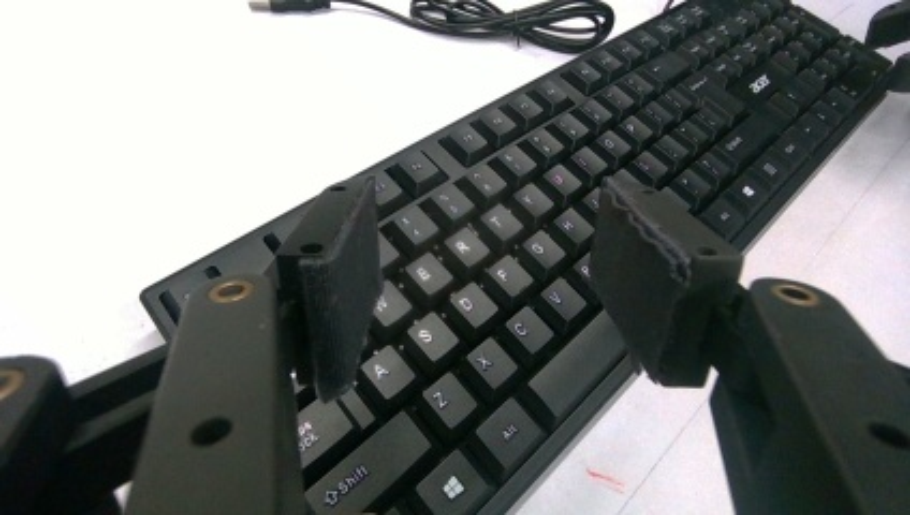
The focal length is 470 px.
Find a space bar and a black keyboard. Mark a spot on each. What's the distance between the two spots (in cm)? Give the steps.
Space bar: pixel (576, 370), depth ≈ 15.9 cm
Black keyboard: pixel (709, 108), depth ≈ 24.5 cm
Offset in the image plane ≈ 15.1 cm
Depth offset = 24.5 - 15.9 = 8.6 cm
Straight-line distance = sqrt(offset in the image plane^2 + depth offset^2) = sqrt(15.1^2 + 8.6^2) = 17.4 cm
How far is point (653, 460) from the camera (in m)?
0.163
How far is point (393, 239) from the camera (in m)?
0.178
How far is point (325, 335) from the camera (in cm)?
8.3
